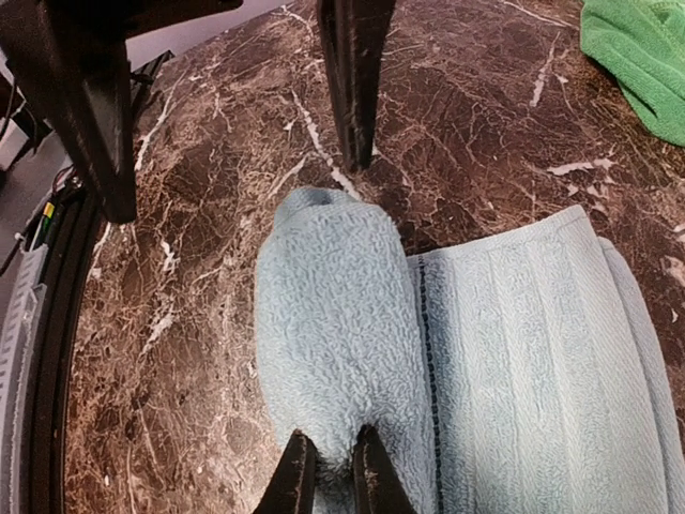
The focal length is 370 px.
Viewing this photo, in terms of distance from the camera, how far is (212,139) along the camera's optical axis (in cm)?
26.2

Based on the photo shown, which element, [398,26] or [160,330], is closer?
[160,330]

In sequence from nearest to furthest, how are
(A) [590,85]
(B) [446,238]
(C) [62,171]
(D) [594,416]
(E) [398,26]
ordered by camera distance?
(D) [594,416] → (B) [446,238] → (A) [590,85] → (E) [398,26] → (C) [62,171]

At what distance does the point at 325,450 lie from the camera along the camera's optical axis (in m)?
0.08

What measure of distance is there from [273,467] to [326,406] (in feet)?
0.21

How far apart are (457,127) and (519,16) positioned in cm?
17.2

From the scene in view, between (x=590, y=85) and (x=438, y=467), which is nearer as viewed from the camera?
(x=438, y=467)

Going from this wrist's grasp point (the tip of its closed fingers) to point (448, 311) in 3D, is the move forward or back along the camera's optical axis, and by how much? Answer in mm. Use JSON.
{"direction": "forward", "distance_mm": 40}

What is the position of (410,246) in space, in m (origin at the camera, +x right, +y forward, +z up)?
(0.034, 0.159, 0.005)

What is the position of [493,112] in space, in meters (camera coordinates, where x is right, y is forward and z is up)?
(0.094, 0.188, 0.084)

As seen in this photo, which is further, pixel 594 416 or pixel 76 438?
pixel 76 438

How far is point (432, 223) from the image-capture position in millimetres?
162

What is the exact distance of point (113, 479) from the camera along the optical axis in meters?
0.14

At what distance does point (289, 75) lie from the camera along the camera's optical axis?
28.1 centimetres

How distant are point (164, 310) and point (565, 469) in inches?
7.83

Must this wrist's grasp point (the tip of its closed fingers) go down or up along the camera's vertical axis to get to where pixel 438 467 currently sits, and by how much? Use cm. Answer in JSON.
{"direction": "down", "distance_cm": 1.8}

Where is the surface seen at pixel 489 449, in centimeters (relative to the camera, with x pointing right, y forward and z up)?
(5.2, 10.3, -6.4)

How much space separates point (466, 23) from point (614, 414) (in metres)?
0.30

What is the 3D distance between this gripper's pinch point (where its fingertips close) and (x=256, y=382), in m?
0.06

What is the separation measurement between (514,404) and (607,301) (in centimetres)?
5.6

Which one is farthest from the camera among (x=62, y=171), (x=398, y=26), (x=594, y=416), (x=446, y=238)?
(x=62, y=171)

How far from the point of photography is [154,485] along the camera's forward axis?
13.3 centimetres

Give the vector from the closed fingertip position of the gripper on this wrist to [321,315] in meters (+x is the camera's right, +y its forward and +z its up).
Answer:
(-0.003, 0.003, 0.037)

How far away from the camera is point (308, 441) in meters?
0.08

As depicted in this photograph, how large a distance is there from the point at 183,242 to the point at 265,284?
0.13 m

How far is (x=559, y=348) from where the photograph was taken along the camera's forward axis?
0.11 meters

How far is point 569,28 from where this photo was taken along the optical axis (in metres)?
0.22
